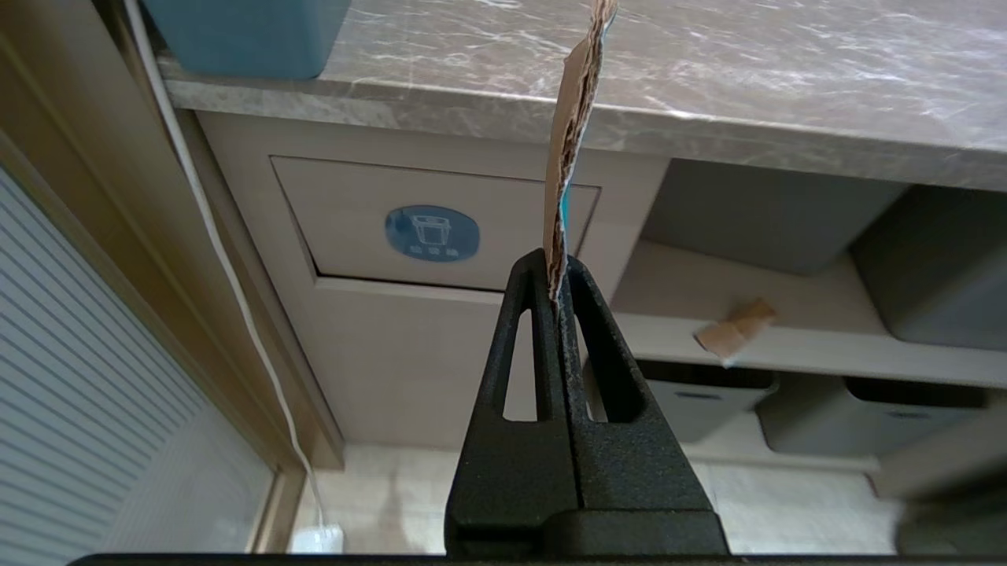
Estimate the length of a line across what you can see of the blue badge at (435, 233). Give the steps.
Actual size: about 9.8 cm
Edges: (385, 227), (479, 239)
Apparent size = sqrt((479 - 385)^2 + (239 - 227)^2) = 95 px
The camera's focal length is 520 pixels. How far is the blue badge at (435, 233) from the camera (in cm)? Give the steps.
Distance from the camera = focal length * actual size / apparent size = 520 * 9.8 / 95 = 53.6 cm
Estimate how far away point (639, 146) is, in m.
0.39
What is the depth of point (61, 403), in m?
0.43
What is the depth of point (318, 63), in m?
0.34
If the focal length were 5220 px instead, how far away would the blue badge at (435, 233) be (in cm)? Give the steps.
Distance from the camera = focal length * actual size / apparent size = 5220 * 9.8 / 95 = 538.5 cm
